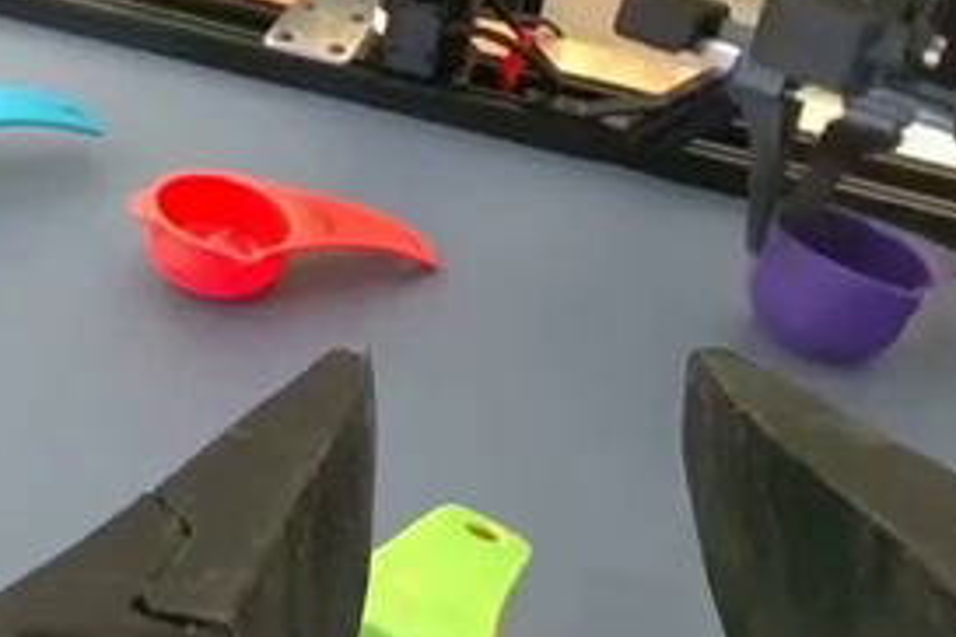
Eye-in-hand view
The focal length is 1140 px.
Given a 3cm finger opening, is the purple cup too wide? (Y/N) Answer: Y
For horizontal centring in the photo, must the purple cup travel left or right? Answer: Left
